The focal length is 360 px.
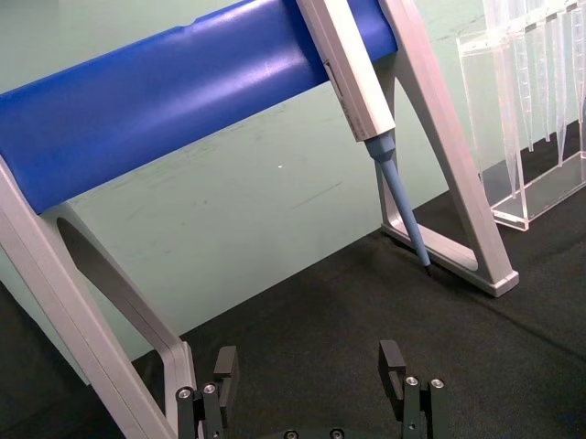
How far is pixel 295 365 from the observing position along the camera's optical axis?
1.016 ft

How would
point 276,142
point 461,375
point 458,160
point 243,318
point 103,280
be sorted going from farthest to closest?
1. point 276,142
2. point 243,318
3. point 103,280
4. point 458,160
5. point 461,375

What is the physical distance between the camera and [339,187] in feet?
2.516

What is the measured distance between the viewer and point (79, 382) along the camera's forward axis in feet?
2.242

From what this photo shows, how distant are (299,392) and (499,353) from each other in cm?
15.0

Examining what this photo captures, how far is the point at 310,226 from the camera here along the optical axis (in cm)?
77.2

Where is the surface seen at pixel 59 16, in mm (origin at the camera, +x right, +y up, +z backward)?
(-342, 289, -522)

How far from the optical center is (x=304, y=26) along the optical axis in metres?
0.236

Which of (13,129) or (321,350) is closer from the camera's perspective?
(13,129)

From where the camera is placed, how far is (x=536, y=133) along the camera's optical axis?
18.14 inches

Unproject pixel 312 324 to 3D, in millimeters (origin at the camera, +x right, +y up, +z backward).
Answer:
(18, -106, -345)

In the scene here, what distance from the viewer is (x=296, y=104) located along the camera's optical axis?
68.0 centimetres

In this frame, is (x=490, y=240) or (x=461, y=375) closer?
(x=461, y=375)

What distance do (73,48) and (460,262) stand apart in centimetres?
60.3

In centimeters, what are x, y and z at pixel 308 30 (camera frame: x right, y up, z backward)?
(0.9, 12.1, -23.7)

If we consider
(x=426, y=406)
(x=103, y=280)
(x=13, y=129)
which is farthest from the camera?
(x=103, y=280)

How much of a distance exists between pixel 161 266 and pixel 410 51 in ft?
1.931

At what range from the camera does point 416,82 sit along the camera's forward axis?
0.256m

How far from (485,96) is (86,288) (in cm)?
36.3

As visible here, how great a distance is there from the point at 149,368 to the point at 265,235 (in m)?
0.396

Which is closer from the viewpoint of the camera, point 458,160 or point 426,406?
point 426,406

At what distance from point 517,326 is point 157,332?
309mm

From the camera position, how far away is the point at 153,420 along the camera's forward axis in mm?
225
